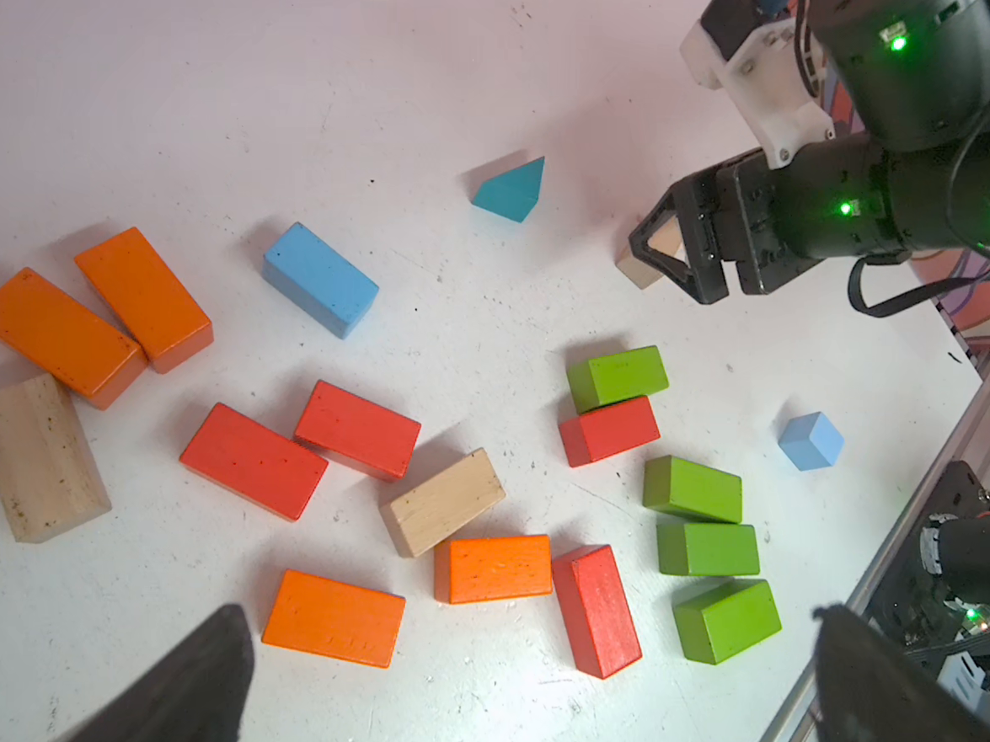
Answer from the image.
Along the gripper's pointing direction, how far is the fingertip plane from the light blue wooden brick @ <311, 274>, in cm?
Around 22.9 cm.
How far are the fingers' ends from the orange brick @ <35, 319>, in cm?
Around 27.1 cm.
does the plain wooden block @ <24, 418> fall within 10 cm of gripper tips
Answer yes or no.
No.
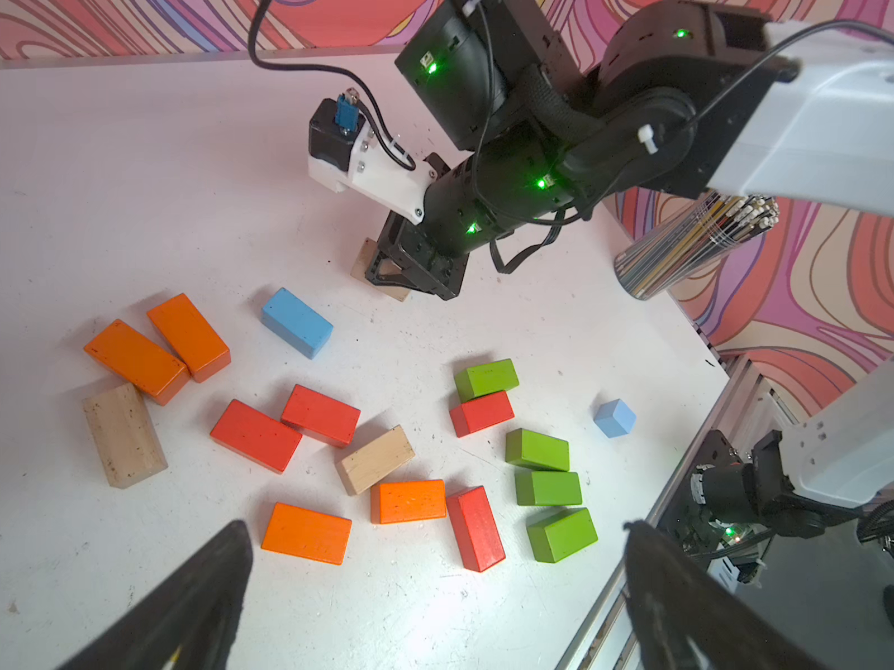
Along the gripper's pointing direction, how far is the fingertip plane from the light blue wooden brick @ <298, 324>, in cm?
Around 24.1 cm.
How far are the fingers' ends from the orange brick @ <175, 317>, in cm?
Around 29.2 cm.
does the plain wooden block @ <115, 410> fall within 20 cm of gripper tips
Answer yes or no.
No.
